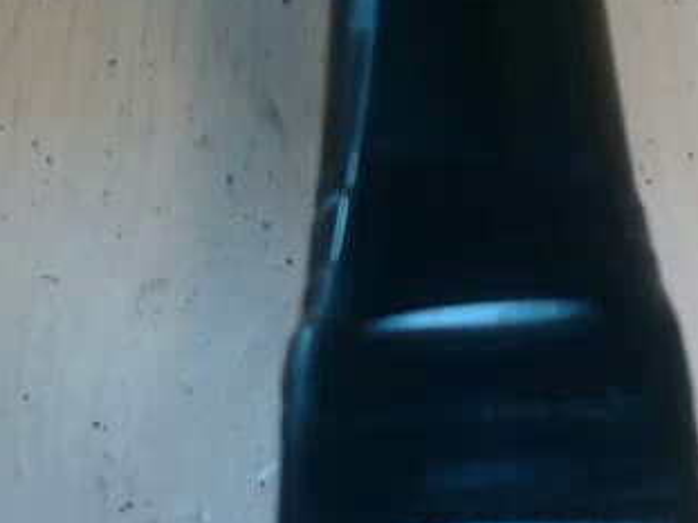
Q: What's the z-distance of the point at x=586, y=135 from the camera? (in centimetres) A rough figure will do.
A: 10
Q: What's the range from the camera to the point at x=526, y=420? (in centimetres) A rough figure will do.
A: 9
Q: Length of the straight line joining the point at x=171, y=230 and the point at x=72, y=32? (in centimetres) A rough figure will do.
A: 5
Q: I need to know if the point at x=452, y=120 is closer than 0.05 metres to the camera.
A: No.
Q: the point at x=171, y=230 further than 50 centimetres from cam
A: No.
